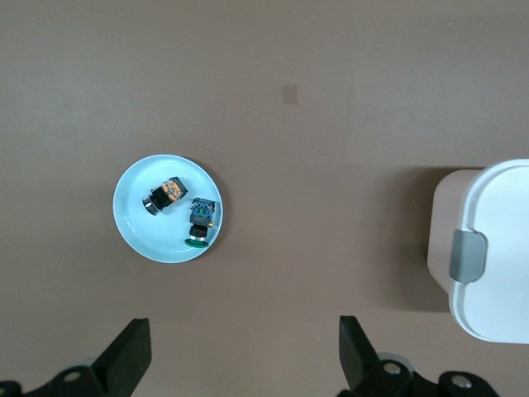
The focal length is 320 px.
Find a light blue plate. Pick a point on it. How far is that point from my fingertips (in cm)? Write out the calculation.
Where the fingertips would meet: at (247, 323), depth ≈ 16.4 cm
Light blue plate: at (157, 236), depth ≈ 55.5 cm
Forward = object depth - fingertip depth = 55.5 - 16.4 = 39.1 cm
Right of the fingertips ≈ -18.0 cm
Down from the fingertips ≈ -0.3 cm
Straight-line distance = √(forward² + right² + down²) = √(39.1² + (-18.0)² + (-0.3)²) = 43.0 cm
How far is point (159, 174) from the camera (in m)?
0.538
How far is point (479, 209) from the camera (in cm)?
37.7
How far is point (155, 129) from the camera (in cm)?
52.7
